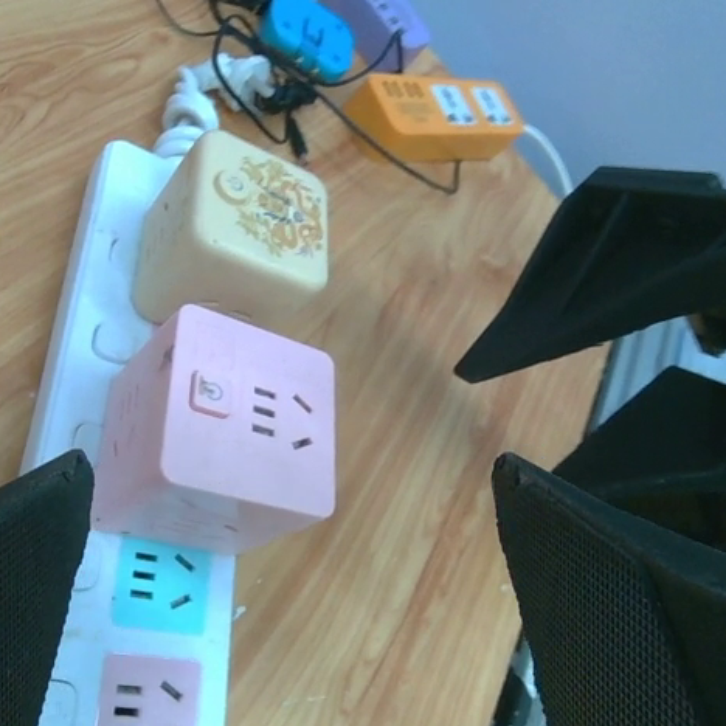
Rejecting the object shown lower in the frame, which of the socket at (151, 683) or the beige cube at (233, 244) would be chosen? The beige cube
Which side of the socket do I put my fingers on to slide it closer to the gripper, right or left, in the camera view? Left
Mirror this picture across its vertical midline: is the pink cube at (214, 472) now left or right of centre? Right
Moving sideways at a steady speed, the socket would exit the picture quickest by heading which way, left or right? Left
